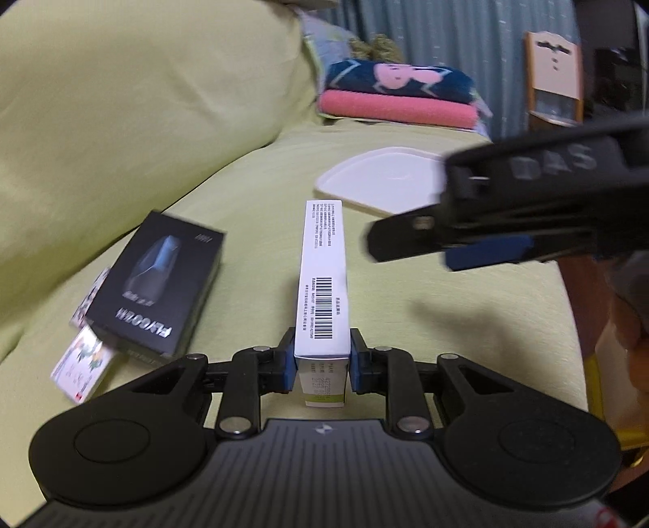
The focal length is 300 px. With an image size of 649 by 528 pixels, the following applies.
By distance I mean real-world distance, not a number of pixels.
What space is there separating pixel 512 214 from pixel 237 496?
0.318 feet

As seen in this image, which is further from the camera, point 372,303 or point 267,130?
point 267,130

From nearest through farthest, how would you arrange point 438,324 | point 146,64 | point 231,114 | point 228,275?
point 438,324 → point 228,275 → point 146,64 → point 231,114

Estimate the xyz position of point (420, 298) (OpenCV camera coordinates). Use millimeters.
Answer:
(71, 27, 230)

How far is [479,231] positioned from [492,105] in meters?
1.856

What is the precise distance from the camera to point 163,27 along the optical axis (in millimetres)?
364

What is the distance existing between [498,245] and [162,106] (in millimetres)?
521

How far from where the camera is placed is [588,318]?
65.0 cm

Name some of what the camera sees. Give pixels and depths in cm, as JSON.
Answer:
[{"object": "black mouse box", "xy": [154, 284], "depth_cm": 20.2}, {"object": "flat white plastic lid", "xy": [377, 182], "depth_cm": 39.4}, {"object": "long white box", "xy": [322, 284], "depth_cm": 14.5}]

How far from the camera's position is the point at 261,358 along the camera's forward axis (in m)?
0.104

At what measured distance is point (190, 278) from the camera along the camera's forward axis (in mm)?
221

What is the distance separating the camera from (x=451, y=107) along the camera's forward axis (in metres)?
0.779

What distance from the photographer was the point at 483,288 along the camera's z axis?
23.2 centimetres

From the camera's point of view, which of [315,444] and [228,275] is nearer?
[315,444]

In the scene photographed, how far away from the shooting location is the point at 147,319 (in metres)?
0.185

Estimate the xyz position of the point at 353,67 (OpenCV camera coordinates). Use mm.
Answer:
(76, -622, 826)

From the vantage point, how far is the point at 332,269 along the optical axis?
0.497 feet

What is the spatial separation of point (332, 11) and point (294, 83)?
1.125 meters
